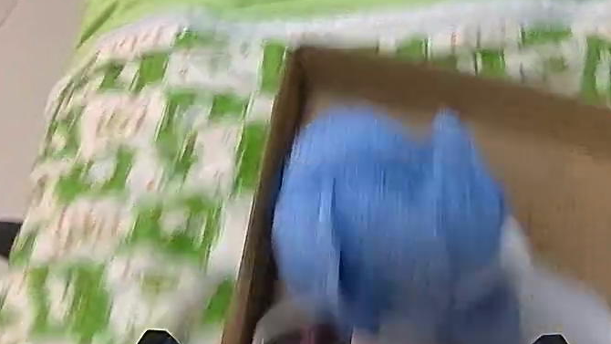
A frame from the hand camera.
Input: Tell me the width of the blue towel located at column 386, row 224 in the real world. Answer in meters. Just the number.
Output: 0.073
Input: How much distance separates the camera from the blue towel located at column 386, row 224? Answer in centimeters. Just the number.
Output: 17.1
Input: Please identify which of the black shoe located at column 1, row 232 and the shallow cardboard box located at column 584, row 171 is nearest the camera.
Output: shallow cardboard box
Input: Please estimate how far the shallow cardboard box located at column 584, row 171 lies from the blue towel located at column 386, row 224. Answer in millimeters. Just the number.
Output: 135
